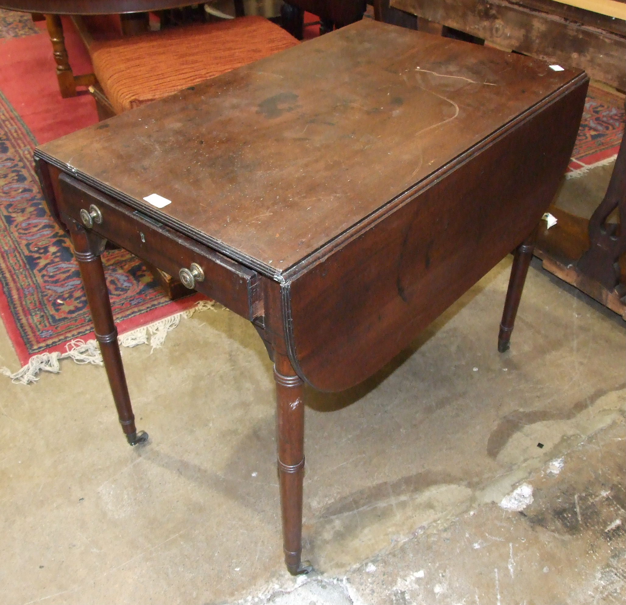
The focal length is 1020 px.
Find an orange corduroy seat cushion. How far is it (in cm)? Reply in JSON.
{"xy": [180, 58], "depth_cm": 219.3}
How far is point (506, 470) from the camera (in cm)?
184.6
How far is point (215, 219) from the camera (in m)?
1.348
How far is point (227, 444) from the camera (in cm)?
189.7
